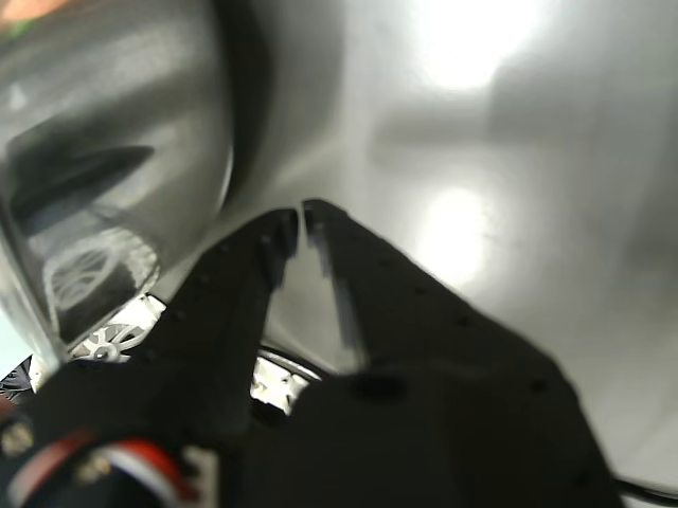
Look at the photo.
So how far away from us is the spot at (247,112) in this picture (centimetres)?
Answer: 15.9
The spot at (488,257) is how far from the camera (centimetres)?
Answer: 13.8
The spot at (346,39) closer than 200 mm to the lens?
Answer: yes
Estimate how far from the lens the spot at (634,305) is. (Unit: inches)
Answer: 4.4
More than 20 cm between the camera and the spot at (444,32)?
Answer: no
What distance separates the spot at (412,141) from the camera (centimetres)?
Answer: 13.0
